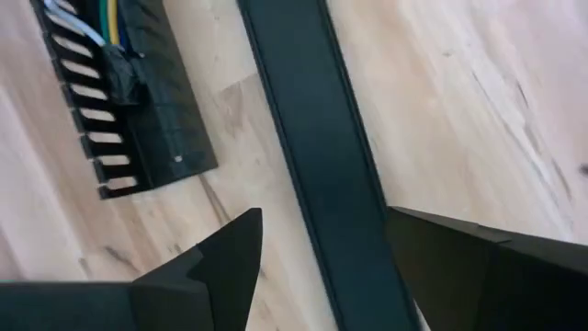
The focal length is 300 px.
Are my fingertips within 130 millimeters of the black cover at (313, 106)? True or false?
True
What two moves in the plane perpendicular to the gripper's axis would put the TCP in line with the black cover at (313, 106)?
1 millimeter to the right and 27 millimeters up
